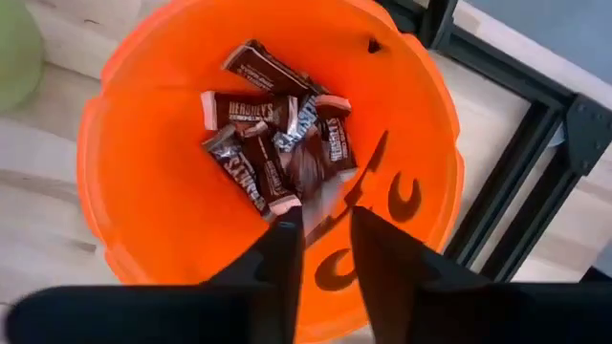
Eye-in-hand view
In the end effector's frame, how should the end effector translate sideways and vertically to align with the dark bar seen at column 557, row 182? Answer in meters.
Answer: It's 0.238 meters right and 0.062 meters down in the gripper's frame.
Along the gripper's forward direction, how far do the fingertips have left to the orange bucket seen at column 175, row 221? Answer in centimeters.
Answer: Something like 7.6 centimeters.
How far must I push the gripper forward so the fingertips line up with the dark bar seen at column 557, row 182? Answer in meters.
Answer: That'd be 0.185 meters.
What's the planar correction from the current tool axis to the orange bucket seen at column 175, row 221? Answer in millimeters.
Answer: You'd move 92 millimeters left and 43 millimeters down.
